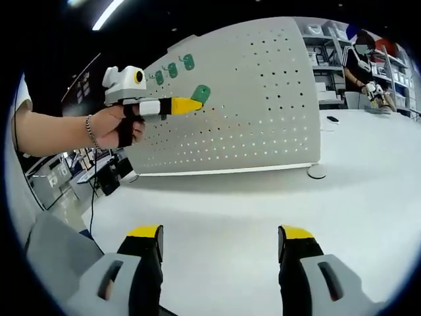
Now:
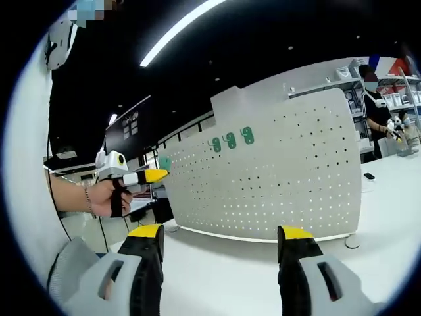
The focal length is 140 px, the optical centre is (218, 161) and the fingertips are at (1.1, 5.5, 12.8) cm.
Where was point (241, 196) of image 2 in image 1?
[197, 131]
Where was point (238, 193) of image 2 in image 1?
[194, 128]
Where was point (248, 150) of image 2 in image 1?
[191, 77]
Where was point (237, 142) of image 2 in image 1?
[178, 70]
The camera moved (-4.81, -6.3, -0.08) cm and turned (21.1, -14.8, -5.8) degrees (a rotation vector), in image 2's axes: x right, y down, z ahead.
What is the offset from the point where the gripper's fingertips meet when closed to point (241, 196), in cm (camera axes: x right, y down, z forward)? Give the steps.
Same point in image 1: (197, 131)
Lens distortion: too large to triangulate
Depth ≈ 38.6 cm
Right of the camera ≈ 6.5 cm
Down from the camera ≈ 9.9 cm
From the fingertips = (right, down, depth) - fingertips = (6.5, 9.9, 38.6) - (1.1, 5.5, 12.8) = (5.4, 4.4, 25.8) cm
Would the fingertips close on that exact spot? no
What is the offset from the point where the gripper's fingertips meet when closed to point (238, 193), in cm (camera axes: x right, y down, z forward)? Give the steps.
Same point in image 1: (194, 128)
Lens distortion: too large to triangulate
Depth ≈ 39.0 cm
Right of the camera ≈ 5.7 cm
Down from the camera ≈ 9.0 cm
From the fingertips = (right, down, depth) - fingertips = (5.7, 9.0, 39.0) - (1.1, 5.5, 12.8) = (4.6, 3.5, 26.2) cm
Would the fingertips close on that exact spot? no
